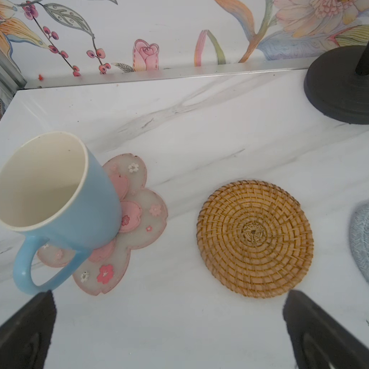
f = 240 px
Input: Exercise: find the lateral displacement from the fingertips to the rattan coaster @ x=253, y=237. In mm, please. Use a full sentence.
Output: With respect to the gripper tips, the lateral displacement of the rattan coaster @ x=253, y=237 is 84 mm right.
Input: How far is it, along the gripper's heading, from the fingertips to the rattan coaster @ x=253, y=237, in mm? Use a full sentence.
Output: Along the tool axis, the rattan coaster @ x=253, y=237 sits beyond the tool tip by 119 mm.
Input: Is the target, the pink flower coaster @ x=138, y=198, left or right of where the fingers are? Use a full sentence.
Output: In the photo, the pink flower coaster @ x=138, y=198 is found to the left of the gripper.
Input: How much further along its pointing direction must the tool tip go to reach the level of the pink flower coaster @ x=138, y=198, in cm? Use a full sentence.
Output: Measured along the approach axis, the fingertips are short of the pink flower coaster @ x=138, y=198 by 17.8 cm.
